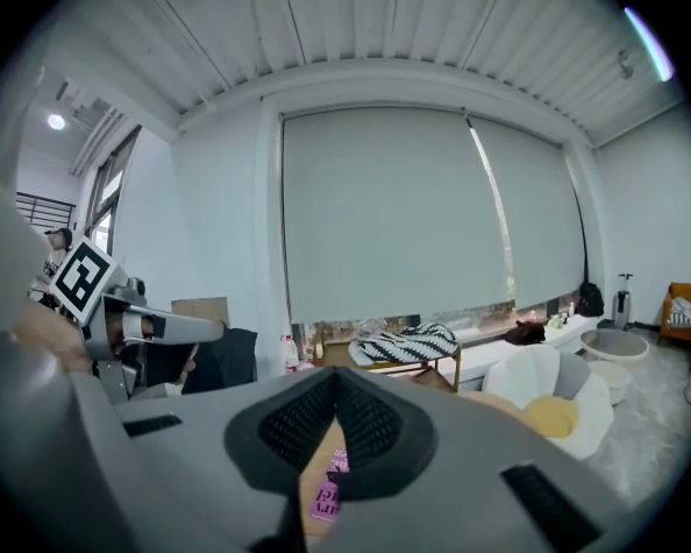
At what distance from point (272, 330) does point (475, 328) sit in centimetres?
160.3

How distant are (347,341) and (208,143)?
77.52 inches

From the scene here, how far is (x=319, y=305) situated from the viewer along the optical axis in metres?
1.195

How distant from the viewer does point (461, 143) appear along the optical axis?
1.156m

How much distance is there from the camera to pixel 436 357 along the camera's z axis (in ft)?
2.137

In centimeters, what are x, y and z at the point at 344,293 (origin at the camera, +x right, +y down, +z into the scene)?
(-0.4, 12.0, 118.8)

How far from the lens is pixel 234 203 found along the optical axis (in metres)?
1.034

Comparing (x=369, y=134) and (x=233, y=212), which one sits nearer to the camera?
(x=233, y=212)

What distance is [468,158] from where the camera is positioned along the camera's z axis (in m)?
1.154

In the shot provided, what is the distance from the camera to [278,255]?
1.137m

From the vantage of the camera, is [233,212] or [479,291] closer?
[233,212]

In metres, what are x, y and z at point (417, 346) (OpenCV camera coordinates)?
(0.299, 0.289, 0.669)

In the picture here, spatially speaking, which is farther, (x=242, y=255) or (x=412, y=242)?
(x=412, y=242)

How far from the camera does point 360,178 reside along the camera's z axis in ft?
3.887

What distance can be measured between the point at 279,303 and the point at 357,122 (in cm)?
156.5

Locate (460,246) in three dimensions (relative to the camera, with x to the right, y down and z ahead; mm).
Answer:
(848, -226, 1158)

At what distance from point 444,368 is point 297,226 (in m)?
1.435

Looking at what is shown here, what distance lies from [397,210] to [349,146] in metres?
0.644

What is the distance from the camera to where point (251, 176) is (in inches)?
40.63

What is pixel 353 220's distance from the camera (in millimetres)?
1186

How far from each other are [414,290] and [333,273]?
58.0 cm
